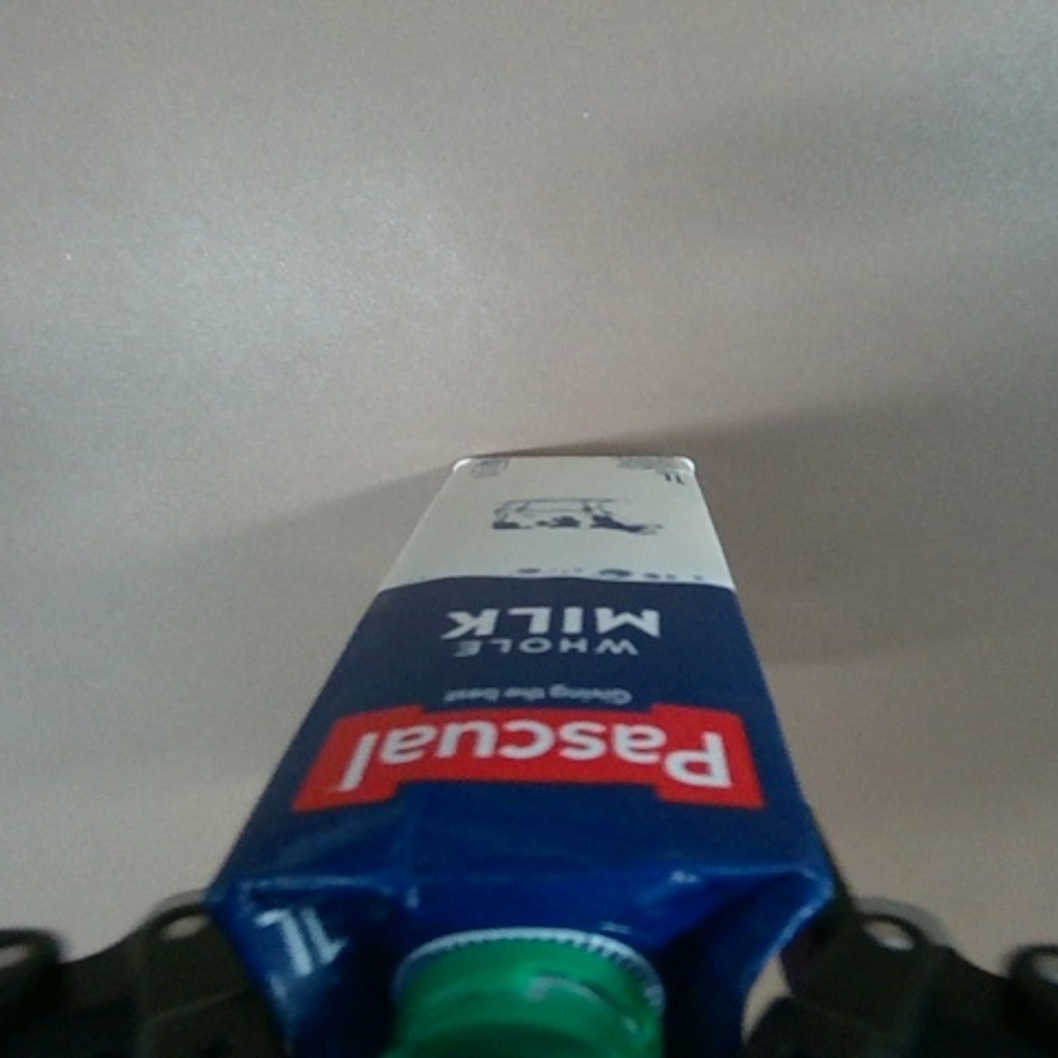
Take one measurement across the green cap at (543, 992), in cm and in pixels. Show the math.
True size ≈ 3.1 cm
Opposite edges: (393, 992), (662, 992)
Apparent size = 662 - 393 = 269 px
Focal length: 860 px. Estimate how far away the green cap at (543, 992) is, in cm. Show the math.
Depth = focal length × true size / apparent size = 860 × 3.1 / 269 = 9.9 cm
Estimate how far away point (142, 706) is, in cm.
29.3
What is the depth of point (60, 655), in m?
0.287
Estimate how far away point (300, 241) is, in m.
0.242
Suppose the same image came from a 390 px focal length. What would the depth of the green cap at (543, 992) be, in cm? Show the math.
Depth = focal length × true size / apparent size = 390 × 3.1 / 269 = 4.5 cm
